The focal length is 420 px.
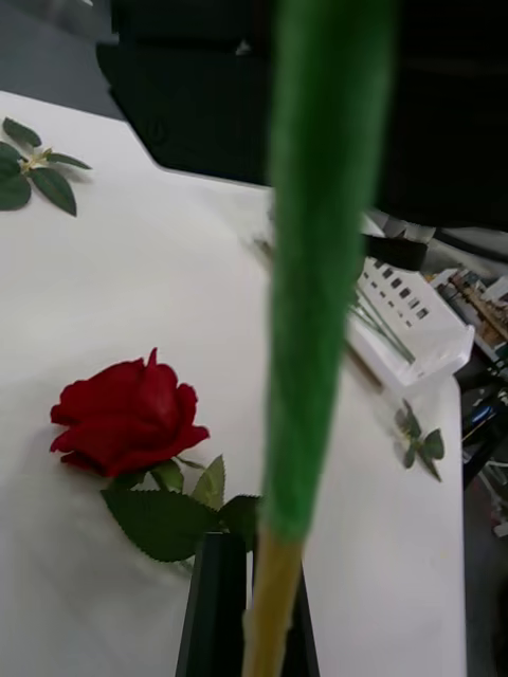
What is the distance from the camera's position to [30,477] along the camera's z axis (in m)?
0.222

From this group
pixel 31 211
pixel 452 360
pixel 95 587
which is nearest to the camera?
pixel 95 587

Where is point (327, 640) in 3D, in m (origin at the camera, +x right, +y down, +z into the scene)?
(0.052, 0.207, 0.281)

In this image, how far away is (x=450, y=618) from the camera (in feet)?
1.259

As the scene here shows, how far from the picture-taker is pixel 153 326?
36.8cm

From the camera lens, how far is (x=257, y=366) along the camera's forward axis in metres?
0.435

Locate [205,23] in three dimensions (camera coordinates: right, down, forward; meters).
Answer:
(-0.007, -0.049, 0.064)

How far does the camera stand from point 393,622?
0.332 metres

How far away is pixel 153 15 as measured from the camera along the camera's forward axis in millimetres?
67

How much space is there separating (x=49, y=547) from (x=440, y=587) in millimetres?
376

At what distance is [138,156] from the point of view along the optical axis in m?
0.566

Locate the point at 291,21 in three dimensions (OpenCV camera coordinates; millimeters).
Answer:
(6, -47, 61)

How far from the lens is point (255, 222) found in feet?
2.330

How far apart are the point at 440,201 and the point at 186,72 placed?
48 mm

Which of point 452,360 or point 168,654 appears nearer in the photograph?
point 168,654

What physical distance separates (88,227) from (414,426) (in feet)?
1.586

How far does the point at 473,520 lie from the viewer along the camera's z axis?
2256 mm

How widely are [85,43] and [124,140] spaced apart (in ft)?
10.734

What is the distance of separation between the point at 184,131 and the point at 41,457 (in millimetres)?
218

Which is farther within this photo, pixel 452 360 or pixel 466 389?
pixel 466 389

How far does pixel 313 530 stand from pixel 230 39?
34.6cm

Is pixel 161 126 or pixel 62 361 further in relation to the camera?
pixel 62 361

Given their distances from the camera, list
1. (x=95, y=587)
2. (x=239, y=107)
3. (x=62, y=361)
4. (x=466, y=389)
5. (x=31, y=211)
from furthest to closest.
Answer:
(x=466, y=389)
(x=31, y=211)
(x=62, y=361)
(x=95, y=587)
(x=239, y=107)
